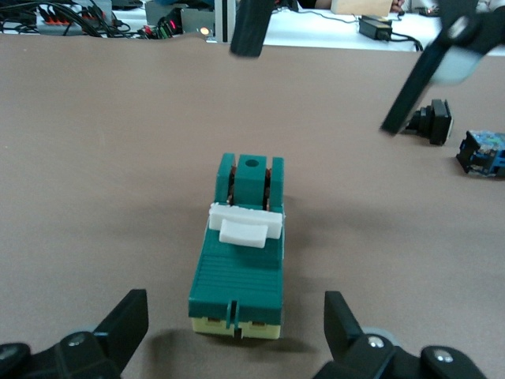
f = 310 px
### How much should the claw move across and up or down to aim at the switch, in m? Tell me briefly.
Correction is 0.003 m right and 0.027 m up.

